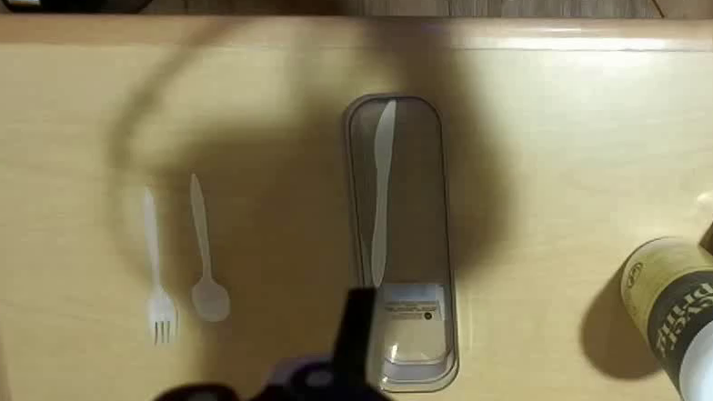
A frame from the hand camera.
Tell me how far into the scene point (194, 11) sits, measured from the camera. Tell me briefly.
It's 135.4 centimeters away.

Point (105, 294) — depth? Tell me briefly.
I'd estimate 65.2 centimeters.

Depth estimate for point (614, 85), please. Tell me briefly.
About 53.5 centimeters from the camera.

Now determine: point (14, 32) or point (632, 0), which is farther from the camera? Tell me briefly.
Point (632, 0) lies farther out.

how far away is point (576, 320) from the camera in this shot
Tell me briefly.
That's 57.8 centimeters.

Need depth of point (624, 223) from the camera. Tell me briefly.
Maybe 55.5 centimeters.

